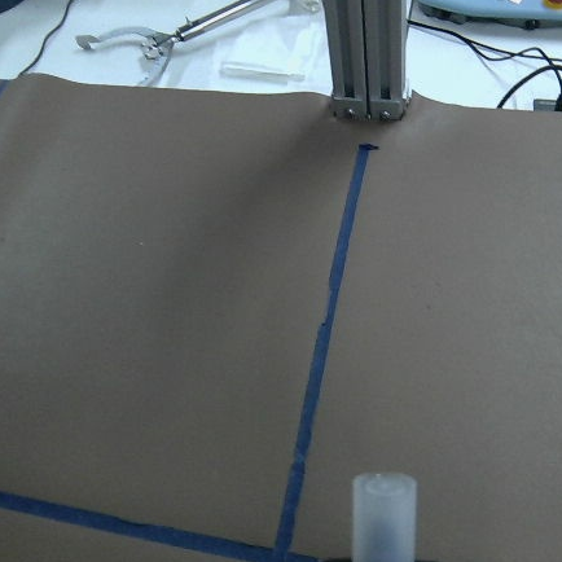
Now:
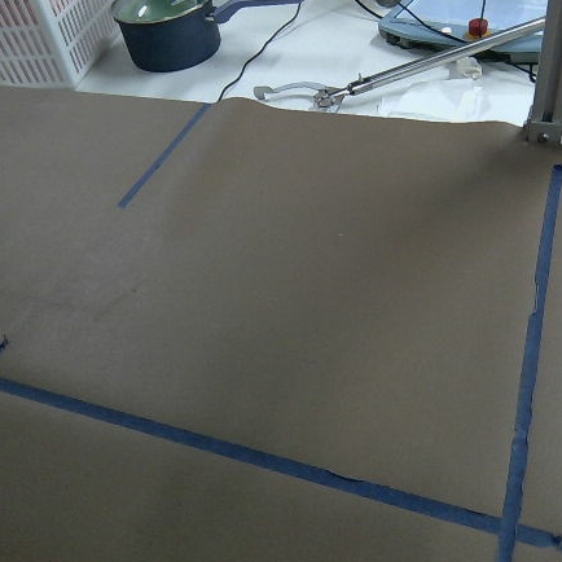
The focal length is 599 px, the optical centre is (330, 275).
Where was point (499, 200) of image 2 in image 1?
[303, 190]
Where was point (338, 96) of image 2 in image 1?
[167, 44]
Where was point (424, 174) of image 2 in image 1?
[230, 162]
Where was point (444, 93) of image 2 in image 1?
[280, 34]
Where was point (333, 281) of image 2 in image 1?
[131, 302]
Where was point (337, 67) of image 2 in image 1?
[170, 2]
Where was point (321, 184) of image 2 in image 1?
[124, 182]
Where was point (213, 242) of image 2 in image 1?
[8, 264]
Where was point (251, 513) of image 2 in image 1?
out of view
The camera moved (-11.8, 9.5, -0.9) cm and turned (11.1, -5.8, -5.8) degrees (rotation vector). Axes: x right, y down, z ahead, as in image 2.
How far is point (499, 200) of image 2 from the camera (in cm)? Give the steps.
Match in image 1: (303, 190)
Lens distortion: small
With the camera's turn undone = (303, 190) rotated by (-11.1, 5.8, 5.8) degrees = (367, 307)
Shift in x = 367 - 499 = -132 px
Pixels from centre = 367 - 330 = 37 px
Depth = (focal length * move right - pixels from centre * move ahead) / shift = (599 * (-11.8) - 37 * (-0.9)) / (-132) = (-7068.2 - (-33.3)) / (-132) = -7034.9 / (-132) = 53.3 cm
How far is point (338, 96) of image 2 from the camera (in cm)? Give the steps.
Match in image 1: (167, 44)
Lens distortion: small
With the camera's turn undone = (167, 44) rotated by (-11.1, 5.8, 5.8) degrees = (254, 162)
Shift in x = 254 - 338 = -84 px
Pixels from centre = 254 - 330 = -76 px
Depth = (focal length * move right - pixels from centre * move ahead) / shift = (599 * (-11.8) - (-76) * (-0.9)) / (-84) = (-7068.2 - 68.4) / (-84) = -7136.6 / (-84) = 85.0 cm
